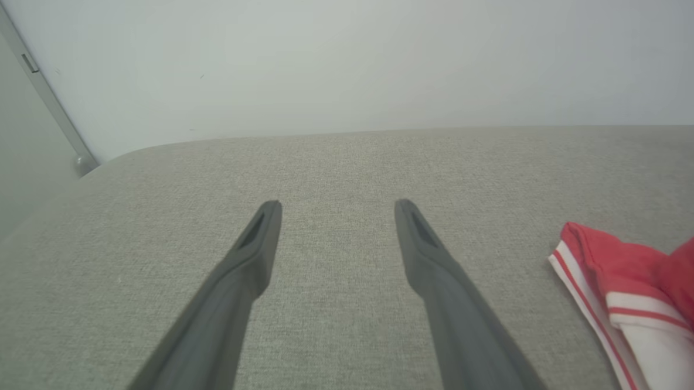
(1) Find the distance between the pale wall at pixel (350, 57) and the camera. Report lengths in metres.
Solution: about 0.520 m
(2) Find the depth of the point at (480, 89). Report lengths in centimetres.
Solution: about 54.4 cm
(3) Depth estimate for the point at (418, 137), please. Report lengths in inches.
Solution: about 15.2 in
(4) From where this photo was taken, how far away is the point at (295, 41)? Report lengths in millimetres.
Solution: about 510 mm
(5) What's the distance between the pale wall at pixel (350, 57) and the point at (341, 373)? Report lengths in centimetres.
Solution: about 50.8 cm
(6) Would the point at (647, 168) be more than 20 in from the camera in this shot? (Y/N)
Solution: N
